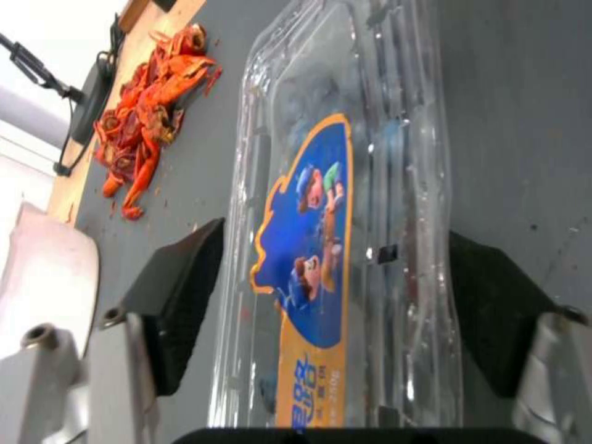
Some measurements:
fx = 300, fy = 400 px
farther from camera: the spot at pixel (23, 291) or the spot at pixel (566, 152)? the spot at pixel (23, 291)
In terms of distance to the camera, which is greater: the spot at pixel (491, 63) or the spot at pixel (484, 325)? the spot at pixel (491, 63)
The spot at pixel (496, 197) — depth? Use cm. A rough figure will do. 11 centimetres
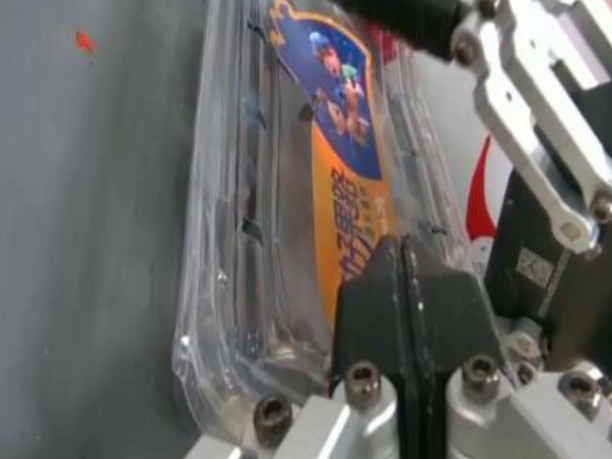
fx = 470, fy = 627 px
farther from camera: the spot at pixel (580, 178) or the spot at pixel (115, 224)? the spot at pixel (115, 224)
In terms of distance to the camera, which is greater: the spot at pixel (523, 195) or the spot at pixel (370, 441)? the spot at pixel (523, 195)
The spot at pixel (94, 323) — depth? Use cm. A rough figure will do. 11 centimetres
